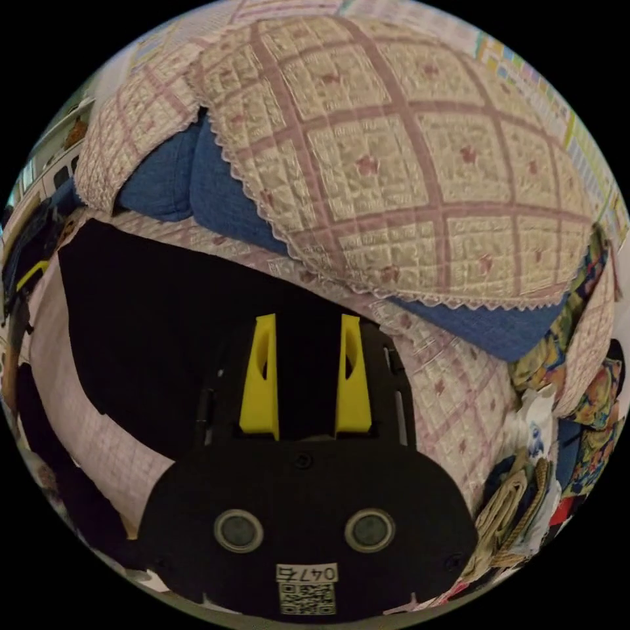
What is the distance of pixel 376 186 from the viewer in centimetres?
24.8

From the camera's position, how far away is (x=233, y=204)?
0.328 metres

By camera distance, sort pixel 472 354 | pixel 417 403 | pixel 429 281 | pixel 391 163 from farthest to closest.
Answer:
pixel 472 354
pixel 417 403
pixel 429 281
pixel 391 163

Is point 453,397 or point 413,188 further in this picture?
point 453,397

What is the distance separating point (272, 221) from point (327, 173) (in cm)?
13.7

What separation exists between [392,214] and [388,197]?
0.028 metres

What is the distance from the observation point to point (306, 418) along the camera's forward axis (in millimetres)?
300

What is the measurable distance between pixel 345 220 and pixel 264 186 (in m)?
0.166

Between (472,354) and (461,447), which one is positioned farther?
(472,354)

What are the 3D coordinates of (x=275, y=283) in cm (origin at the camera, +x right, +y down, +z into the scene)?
(-9.8, -8.0, 40.9)

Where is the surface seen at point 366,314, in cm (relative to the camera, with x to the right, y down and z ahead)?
(11.7, -1.2, 43.7)

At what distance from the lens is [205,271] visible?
38.8 centimetres

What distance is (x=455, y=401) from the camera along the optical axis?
1.282 feet

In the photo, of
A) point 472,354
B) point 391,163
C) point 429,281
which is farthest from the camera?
point 472,354

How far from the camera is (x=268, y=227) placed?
34.5 centimetres

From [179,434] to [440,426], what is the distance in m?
0.570

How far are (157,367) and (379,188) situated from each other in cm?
51.5

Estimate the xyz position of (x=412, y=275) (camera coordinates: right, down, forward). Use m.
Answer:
(0.179, -0.082, 0.319)

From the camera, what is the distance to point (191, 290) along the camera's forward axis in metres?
0.357

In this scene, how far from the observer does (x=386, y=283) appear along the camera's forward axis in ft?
1.150

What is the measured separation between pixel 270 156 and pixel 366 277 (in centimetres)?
29.9

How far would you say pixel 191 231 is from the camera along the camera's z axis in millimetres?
457

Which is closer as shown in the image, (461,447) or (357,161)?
(357,161)
